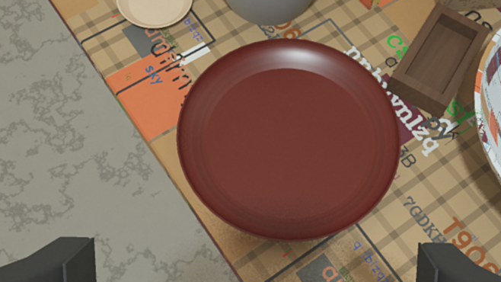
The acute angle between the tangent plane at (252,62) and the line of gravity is 63 deg.
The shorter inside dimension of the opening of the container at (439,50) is 3.6 cm.
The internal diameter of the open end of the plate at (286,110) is 17.5 cm.
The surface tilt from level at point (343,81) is 23 deg.
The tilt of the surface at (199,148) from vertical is 66 deg.
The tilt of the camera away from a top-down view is 25 deg.
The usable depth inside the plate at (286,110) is 1.3 cm.
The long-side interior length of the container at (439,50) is 7.4 cm.
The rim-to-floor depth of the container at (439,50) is 1.4 cm.
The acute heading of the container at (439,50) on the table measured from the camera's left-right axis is 57 deg.
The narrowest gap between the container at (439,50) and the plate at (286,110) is 0.8 cm.
